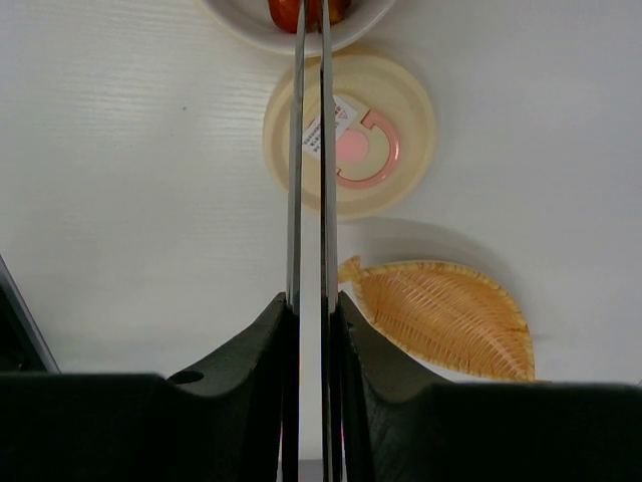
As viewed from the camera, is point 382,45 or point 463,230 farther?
point 463,230

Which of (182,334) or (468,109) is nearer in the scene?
(468,109)

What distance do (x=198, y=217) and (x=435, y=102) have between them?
19.2cm

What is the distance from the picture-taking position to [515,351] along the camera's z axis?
0.39 metres

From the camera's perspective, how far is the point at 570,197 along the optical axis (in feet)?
1.05

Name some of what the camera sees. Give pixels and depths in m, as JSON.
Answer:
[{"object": "pink handle", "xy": [392, 151], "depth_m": 0.265}, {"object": "woven orange leaf-shaped dish", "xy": [446, 315], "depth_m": 0.386}]

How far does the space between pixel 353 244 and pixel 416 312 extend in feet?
0.34

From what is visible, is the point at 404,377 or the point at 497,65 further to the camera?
the point at 497,65

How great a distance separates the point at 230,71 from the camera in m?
0.24

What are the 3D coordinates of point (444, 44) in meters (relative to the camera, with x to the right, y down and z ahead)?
(0.077, -0.124, 0.243)

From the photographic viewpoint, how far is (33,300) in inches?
13.45

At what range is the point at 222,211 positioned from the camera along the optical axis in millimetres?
302

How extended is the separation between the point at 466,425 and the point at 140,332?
0.40 m

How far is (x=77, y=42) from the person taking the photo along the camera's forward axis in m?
0.23

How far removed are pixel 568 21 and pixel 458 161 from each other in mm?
105

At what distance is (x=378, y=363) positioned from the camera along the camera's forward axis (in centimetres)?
8.3

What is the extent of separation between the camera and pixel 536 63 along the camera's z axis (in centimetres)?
25.4

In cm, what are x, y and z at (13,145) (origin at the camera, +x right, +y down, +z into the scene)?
(-20.4, -6.6, 25.8)
